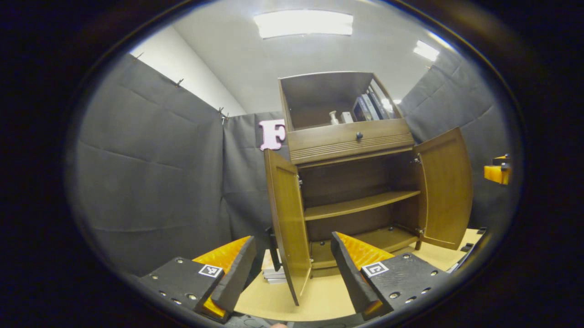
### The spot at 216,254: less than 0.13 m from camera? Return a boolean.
True

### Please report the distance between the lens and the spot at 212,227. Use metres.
About 0.567 m.

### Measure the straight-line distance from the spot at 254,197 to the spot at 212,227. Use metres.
About 0.283 m.

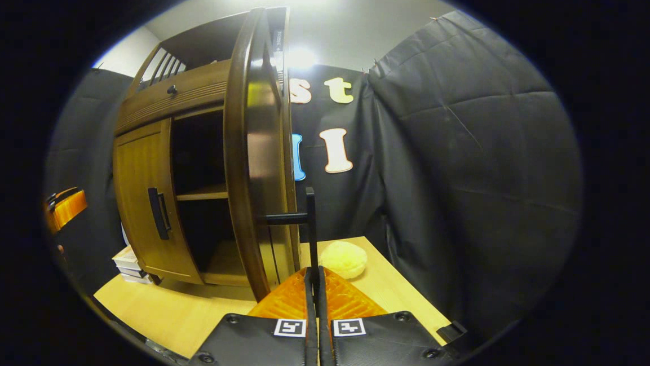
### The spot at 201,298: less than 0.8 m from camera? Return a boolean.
True

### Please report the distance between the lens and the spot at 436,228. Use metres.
About 0.709 m.

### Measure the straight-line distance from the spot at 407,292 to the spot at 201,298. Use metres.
About 0.653 m.

